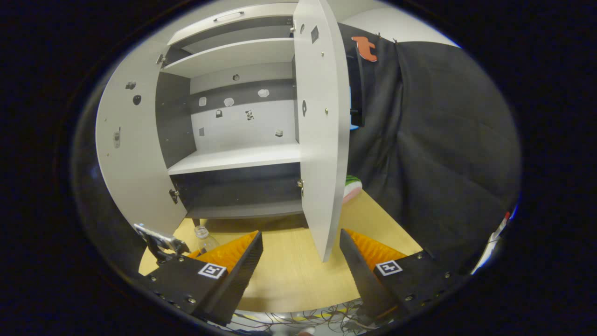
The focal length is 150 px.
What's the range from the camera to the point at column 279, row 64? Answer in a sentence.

Relative to the camera, the point at column 279, row 64 sits at a depth of 0.512 m.

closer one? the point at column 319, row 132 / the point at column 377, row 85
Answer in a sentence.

Weighing the point at column 319, row 132 against the point at column 377, row 85 for camera distance, the nearer is the point at column 319, row 132.

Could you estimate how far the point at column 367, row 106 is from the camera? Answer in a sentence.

Looking through the camera, the point at column 367, row 106 is about 0.722 m away.

